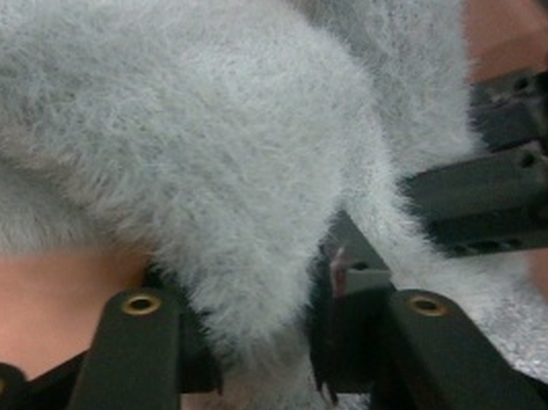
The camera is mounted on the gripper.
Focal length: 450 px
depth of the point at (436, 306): 7.3 centimetres
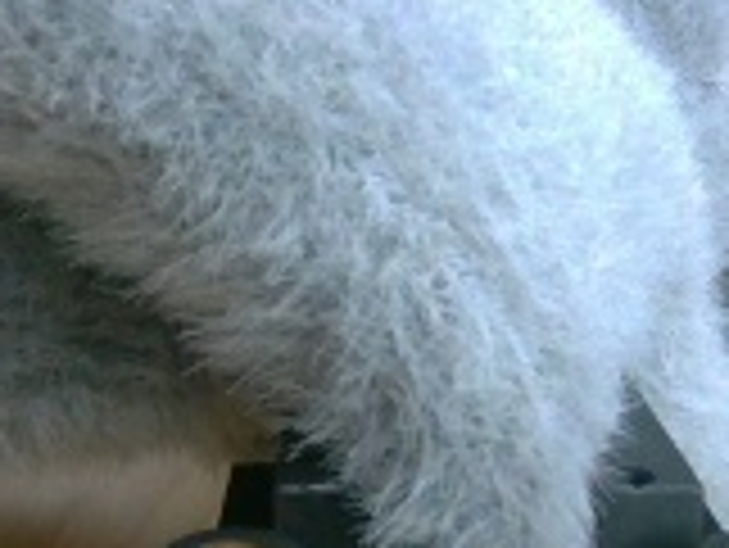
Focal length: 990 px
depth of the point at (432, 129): 8.4 centimetres
